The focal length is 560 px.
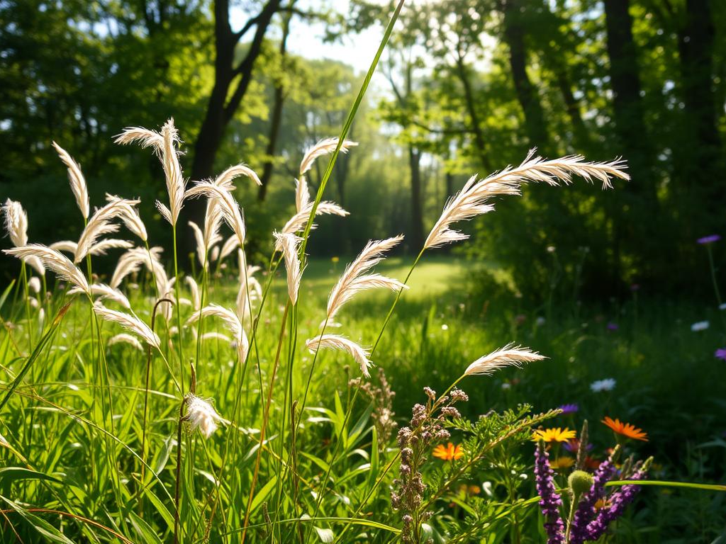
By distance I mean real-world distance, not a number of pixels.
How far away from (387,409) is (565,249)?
6484 mm

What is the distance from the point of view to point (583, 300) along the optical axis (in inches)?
308

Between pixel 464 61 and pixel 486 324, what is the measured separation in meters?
7.35

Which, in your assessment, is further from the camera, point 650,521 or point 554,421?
point 554,421

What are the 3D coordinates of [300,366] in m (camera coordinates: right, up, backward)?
(-0.30, -0.46, -2.75)

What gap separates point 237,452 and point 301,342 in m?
1.81

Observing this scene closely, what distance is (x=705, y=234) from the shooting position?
23.7ft

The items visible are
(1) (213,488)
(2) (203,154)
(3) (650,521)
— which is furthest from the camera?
(2) (203,154)

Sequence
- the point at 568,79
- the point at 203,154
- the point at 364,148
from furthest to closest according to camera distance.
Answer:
the point at 364,148
the point at 203,154
the point at 568,79

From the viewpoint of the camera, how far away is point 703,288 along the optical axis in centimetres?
734

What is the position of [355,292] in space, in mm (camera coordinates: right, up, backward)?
(-13, -37, -1036)

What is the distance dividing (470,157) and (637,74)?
319 centimetres

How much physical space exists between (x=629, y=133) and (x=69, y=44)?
41.6 feet

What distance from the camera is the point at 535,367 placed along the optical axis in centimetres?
327

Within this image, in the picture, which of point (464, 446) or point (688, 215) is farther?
point (688, 215)

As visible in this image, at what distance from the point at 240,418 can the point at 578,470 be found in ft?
4.28

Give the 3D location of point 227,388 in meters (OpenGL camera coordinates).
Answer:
(-0.38, -0.33, -1.59)

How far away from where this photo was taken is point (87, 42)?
1435 cm

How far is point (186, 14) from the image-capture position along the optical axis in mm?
15506

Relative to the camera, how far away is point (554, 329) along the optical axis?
451 cm

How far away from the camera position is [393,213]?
154ft

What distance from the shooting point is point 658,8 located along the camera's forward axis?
9.37 meters

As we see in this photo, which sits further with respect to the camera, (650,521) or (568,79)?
(568,79)
